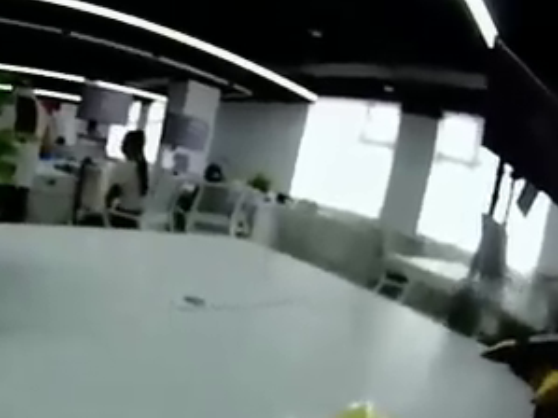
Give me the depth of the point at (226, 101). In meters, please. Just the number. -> 7.25
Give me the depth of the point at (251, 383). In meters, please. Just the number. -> 0.45
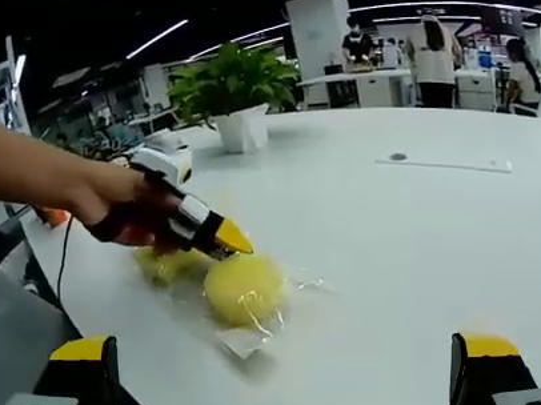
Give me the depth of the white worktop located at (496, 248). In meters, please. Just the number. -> 0.26
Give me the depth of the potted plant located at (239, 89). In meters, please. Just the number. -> 0.71
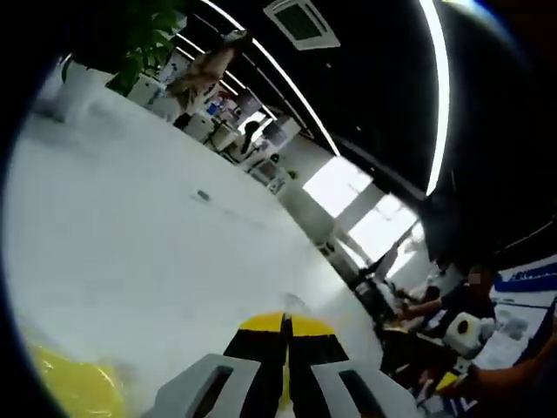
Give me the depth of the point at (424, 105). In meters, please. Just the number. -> 1.56
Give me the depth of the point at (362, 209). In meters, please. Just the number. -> 4.81
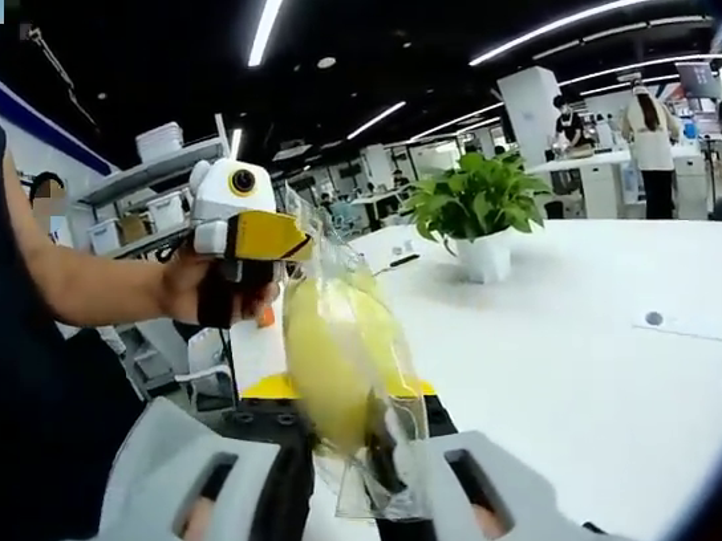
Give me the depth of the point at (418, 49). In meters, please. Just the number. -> 2.99
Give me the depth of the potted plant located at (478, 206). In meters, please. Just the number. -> 0.55
